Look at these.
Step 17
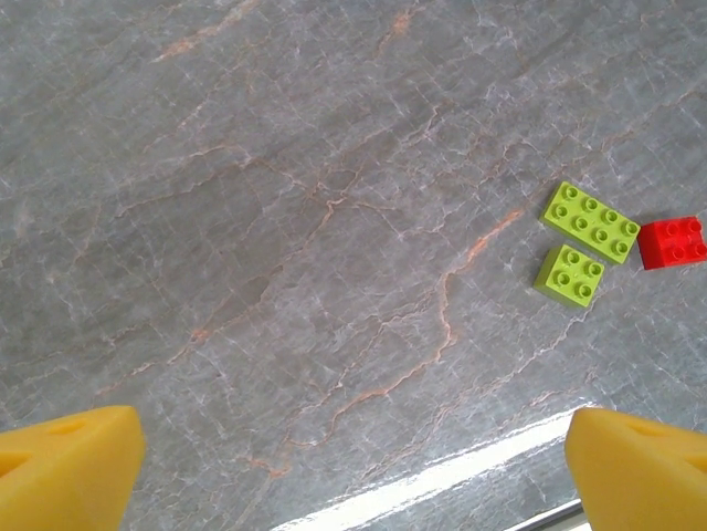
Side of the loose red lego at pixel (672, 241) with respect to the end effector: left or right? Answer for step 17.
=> right
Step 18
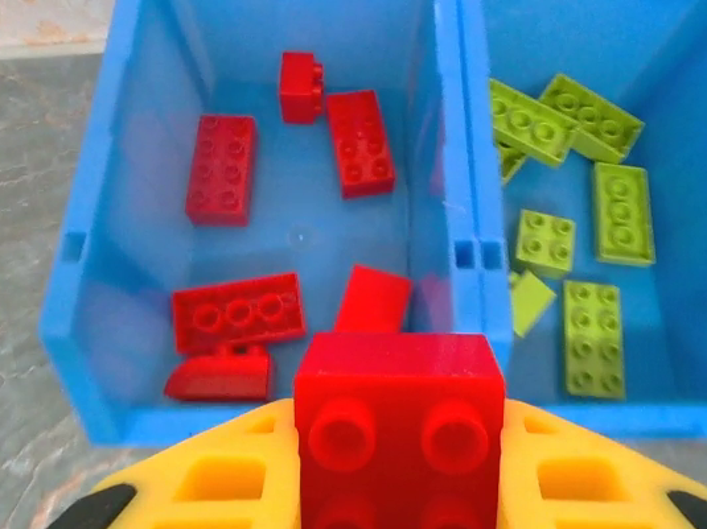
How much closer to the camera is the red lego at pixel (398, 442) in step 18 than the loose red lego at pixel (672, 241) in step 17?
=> 22.5 cm
